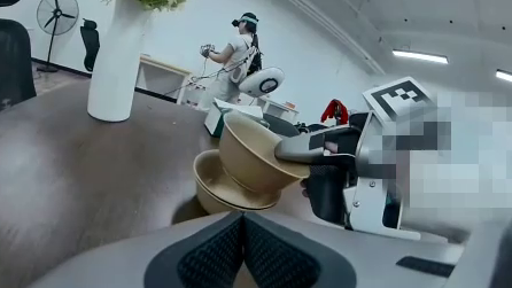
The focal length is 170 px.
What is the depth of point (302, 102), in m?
3.812
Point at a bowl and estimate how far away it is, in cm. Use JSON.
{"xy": [249, 154], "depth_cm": 15.9}
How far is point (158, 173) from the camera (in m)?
0.232
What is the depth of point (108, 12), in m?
2.221
